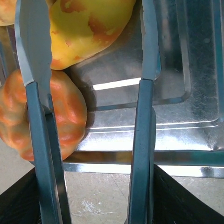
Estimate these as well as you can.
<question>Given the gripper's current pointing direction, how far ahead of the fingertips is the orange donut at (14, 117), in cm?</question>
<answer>around 9.6 centimetres</answer>
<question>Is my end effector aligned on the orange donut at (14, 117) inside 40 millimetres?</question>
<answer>nope</answer>
